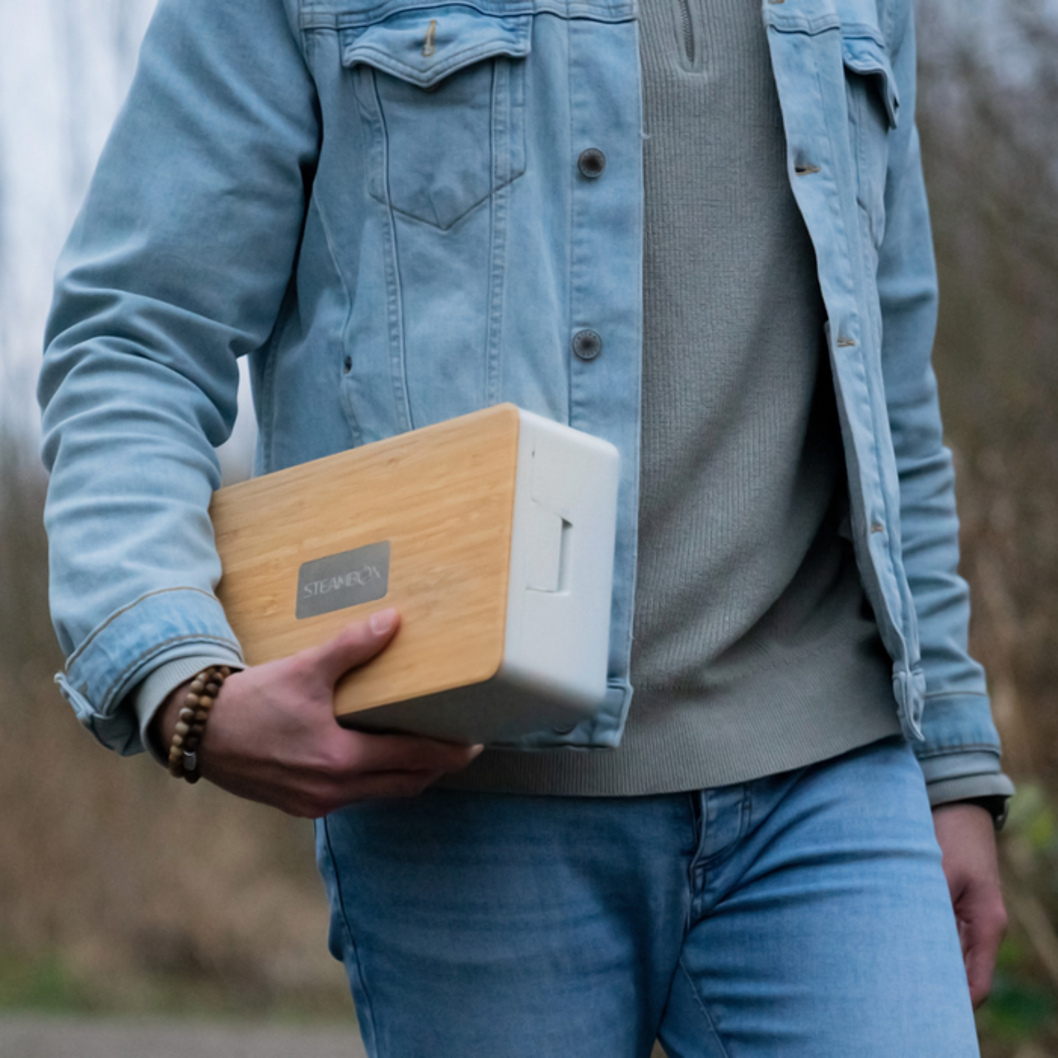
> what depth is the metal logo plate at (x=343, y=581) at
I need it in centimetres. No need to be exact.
128 centimetres or so.
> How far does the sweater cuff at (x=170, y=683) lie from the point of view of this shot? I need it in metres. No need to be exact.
The sweater cuff at (x=170, y=683) sits about 1.25 metres away.
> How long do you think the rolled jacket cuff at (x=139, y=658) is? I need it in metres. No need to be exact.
around 0.11 metres
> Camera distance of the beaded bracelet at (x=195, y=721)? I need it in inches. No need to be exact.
Depth: 49 inches.
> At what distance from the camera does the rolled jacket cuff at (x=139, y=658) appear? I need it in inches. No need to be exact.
The depth is 50 inches.
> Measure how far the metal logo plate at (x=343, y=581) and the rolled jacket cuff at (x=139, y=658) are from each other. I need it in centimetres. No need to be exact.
Just about 14 centimetres.
